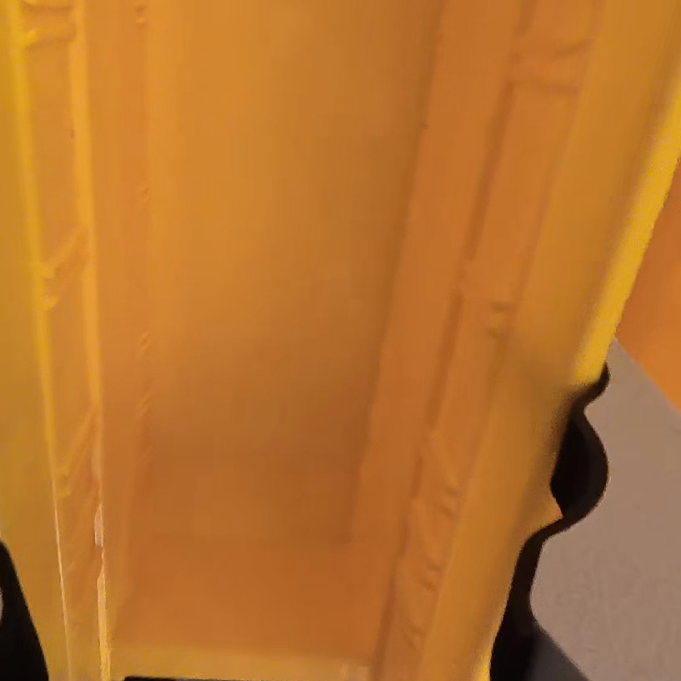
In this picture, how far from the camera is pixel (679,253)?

18.6 cm

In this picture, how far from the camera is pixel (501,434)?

13.0 cm

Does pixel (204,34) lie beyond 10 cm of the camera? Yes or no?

Yes

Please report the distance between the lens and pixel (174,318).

21.5 cm

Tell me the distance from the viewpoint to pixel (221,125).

19.2 cm

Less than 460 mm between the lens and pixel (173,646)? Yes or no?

Yes

